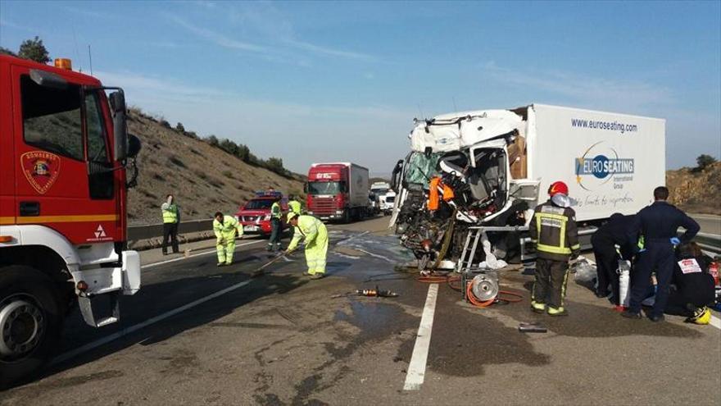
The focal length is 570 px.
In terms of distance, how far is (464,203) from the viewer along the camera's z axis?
10.9 metres

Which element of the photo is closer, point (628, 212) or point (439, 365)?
point (439, 365)

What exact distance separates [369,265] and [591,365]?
24.9ft

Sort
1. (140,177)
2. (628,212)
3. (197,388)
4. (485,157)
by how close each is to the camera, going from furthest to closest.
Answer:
(140,177) → (628,212) → (485,157) → (197,388)

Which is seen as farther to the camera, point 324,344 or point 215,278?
point 215,278

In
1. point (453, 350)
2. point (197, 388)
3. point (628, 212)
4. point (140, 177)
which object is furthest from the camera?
point (140, 177)

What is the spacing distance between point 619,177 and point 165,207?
475 inches

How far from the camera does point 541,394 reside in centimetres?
471

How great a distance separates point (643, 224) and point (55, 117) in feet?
22.8

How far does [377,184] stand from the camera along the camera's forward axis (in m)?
54.4

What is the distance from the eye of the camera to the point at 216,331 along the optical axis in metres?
6.86

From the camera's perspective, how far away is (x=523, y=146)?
36.3 ft

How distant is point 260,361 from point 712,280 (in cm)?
588

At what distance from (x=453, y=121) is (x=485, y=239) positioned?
246 cm

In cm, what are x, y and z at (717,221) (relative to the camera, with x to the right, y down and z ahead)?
(1965, 104, 3116)

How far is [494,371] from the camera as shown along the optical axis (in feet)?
17.4

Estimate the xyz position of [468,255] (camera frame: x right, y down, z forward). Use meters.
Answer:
(2.08, 1.01, 10.91)

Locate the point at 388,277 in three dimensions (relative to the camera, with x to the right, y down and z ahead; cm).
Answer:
(55, 144, 1095)

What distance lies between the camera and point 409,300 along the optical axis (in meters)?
8.73

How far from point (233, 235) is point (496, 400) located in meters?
9.66

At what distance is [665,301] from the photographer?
7.24 meters

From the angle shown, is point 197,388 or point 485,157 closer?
point 197,388

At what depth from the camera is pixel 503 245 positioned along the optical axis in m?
11.1
